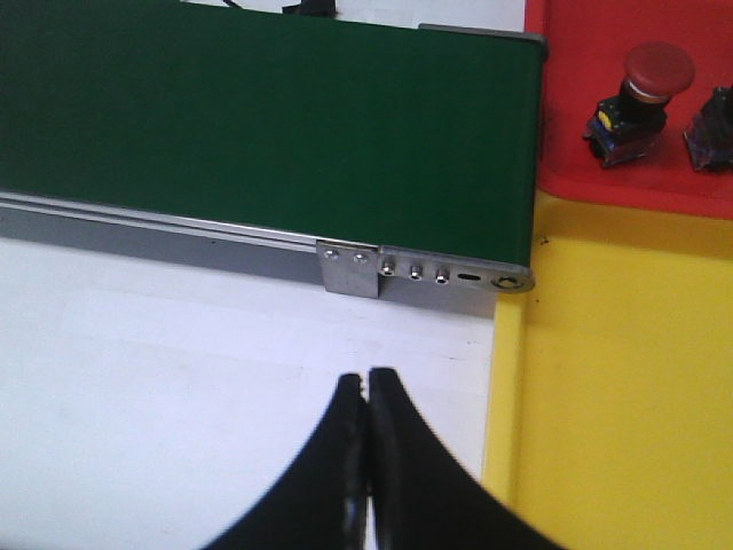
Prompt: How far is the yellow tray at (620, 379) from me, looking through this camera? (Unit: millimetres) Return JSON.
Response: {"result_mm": 322}

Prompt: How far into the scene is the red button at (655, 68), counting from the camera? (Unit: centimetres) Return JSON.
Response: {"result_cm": 31}

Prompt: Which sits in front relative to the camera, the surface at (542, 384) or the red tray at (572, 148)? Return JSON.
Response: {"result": "surface at (542, 384)"}

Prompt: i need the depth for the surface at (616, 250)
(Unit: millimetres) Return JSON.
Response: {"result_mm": 354}

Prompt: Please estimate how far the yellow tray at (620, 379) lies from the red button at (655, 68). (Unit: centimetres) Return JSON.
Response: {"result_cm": 17}

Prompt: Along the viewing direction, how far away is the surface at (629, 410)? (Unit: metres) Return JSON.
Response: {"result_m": 0.31}

